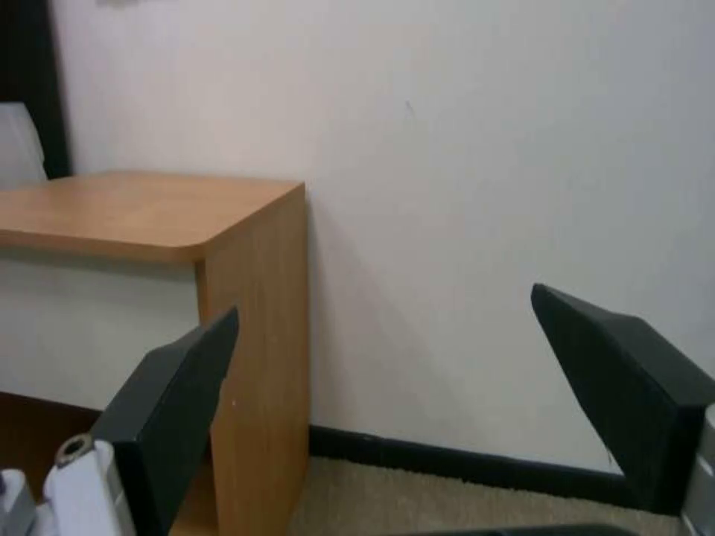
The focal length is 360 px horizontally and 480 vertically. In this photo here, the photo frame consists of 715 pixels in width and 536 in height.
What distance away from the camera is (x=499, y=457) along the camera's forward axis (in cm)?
75.1

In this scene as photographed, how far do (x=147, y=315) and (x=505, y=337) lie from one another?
0.587 metres

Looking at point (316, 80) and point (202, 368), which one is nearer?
point (202, 368)

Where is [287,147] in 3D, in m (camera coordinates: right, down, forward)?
(-0.127, -0.166, 0.660)

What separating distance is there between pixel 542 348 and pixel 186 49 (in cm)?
76.8

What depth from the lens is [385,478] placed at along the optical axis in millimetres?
762

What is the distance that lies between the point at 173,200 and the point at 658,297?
79.1cm

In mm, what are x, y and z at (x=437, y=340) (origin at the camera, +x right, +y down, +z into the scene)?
(155, 103, 707)

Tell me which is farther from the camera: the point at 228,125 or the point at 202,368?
the point at 228,125

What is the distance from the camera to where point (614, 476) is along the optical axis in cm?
71.6

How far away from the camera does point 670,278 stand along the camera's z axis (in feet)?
1.992

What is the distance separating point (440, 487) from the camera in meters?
0.748

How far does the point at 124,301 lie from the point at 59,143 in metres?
0.518

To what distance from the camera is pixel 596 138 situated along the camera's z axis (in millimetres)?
573

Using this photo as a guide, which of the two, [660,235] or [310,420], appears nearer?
[660,235]

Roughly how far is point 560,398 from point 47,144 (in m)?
1.055

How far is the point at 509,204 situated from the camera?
621 millimetres

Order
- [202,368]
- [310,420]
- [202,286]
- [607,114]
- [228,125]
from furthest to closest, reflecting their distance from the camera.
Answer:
[310,420] → [228,125] → [607,114] → [202,286] → [202,368]

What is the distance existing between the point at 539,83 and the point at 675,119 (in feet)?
0.676

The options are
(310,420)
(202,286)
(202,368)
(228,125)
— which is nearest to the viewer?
(202,368)

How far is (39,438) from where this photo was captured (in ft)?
1.923

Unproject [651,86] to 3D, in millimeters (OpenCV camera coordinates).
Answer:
(443, -207, 543)

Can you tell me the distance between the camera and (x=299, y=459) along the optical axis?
725 millimetres
